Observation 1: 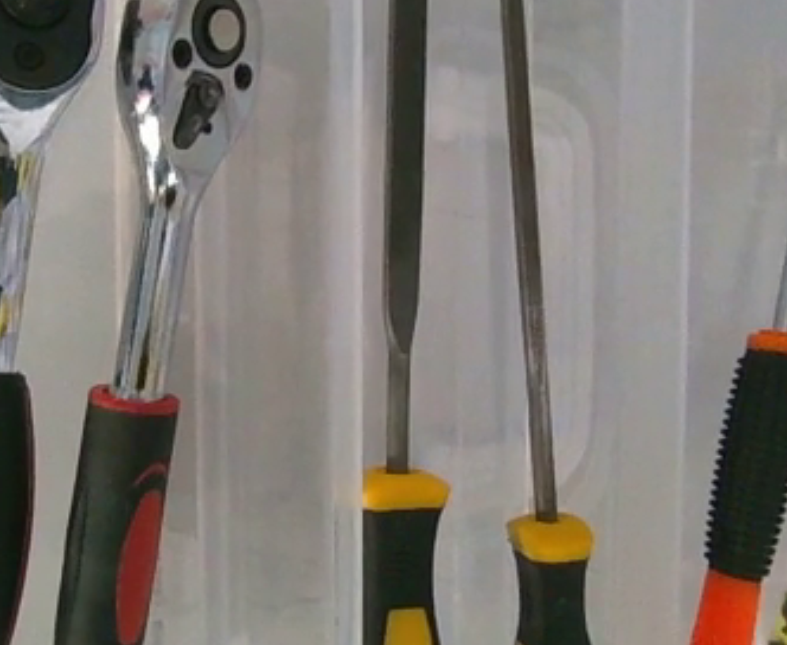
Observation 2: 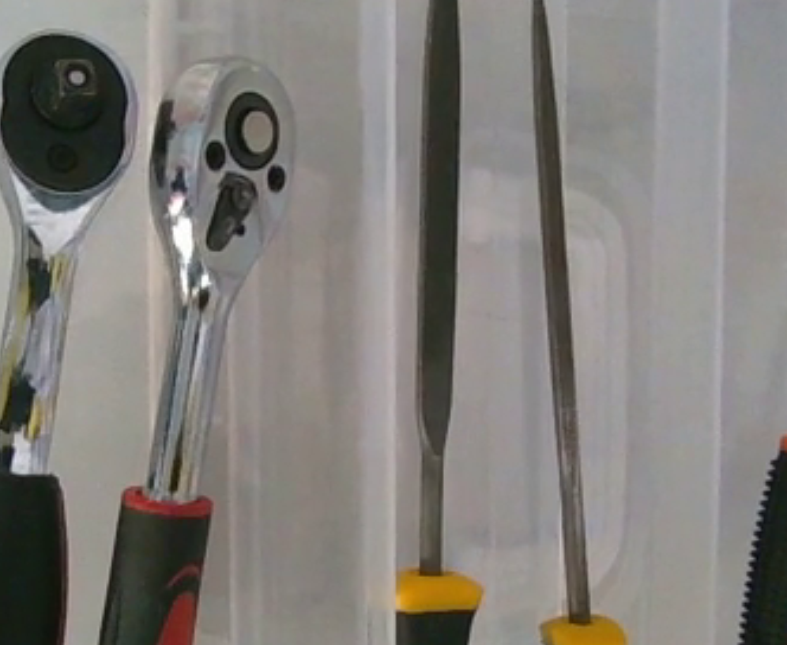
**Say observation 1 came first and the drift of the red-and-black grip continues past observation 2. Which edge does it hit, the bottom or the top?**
the bottom

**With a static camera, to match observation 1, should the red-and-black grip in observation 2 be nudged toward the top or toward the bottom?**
toward the top

